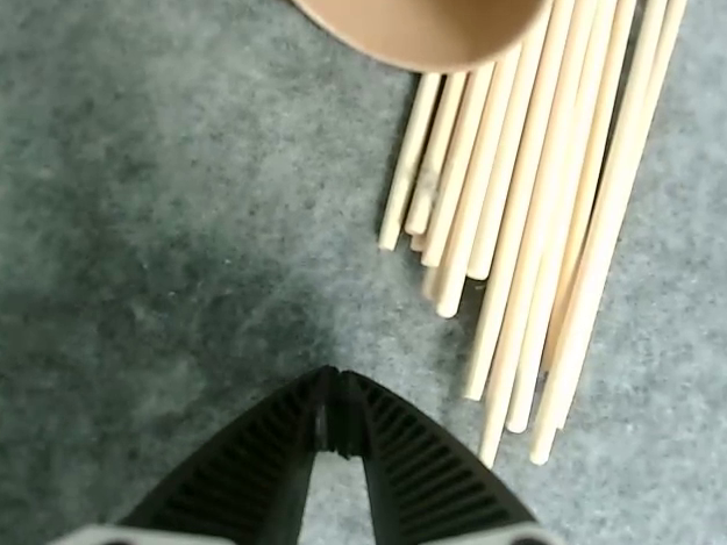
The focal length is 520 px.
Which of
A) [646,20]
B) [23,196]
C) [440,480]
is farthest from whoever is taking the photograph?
[646,20]

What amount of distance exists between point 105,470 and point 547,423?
0.355 ft

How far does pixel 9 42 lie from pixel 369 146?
9.2cm

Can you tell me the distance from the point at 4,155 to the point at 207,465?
0.307 ft

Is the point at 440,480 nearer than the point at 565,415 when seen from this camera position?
Yes

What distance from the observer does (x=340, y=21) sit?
14.4 centimetres

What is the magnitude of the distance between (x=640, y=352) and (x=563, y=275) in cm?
3.4

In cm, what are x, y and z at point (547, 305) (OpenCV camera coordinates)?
(5.1, 0.9, 14.4)

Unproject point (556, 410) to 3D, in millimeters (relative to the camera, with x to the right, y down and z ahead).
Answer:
(50, 36, 135)

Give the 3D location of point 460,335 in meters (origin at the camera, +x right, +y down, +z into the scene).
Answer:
(0.027, 0.017, 0.144)

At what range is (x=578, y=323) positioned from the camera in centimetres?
13.9

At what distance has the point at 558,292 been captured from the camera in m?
0.15

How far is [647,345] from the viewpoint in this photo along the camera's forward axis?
154mm

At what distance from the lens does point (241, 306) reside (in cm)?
13.3

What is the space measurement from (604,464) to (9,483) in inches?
5.92

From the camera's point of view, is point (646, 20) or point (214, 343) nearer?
point (214, 343)

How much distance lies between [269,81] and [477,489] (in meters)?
0.11

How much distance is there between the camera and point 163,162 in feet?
0.44

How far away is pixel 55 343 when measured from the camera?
12.4 centimetres

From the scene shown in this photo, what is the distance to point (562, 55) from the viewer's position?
161mm

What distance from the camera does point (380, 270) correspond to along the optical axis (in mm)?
141

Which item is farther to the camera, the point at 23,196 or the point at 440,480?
the point at 23,196

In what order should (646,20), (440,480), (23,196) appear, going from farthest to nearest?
(646,20), (23,196), (440,480)
